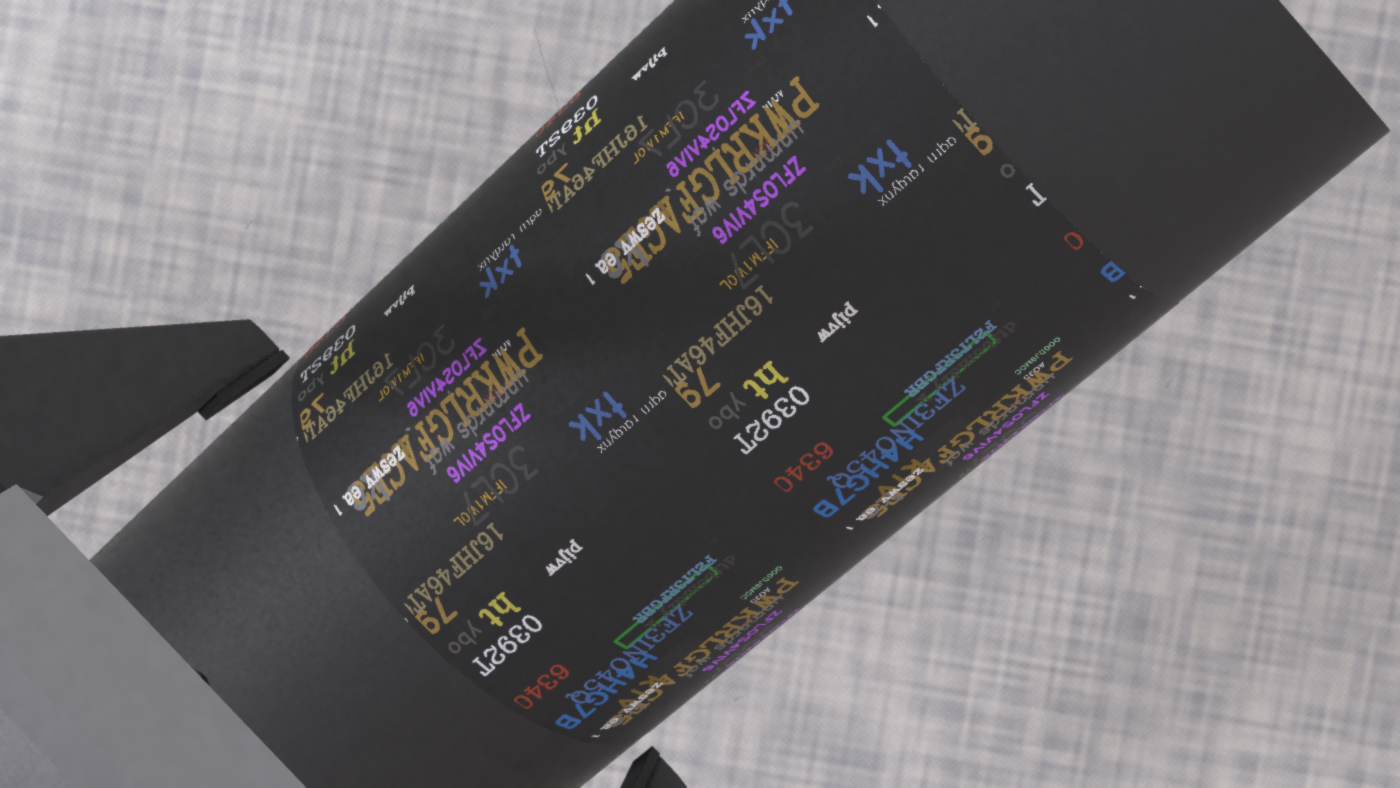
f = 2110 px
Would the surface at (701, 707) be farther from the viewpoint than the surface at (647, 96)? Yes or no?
yes

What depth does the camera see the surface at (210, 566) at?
0.337 metres

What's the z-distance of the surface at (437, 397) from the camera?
0.319 metres

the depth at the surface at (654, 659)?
0.330 metres

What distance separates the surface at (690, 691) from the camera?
0.347 metres

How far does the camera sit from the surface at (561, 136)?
0.324 metres

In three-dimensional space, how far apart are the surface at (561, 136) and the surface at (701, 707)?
0.248 metres

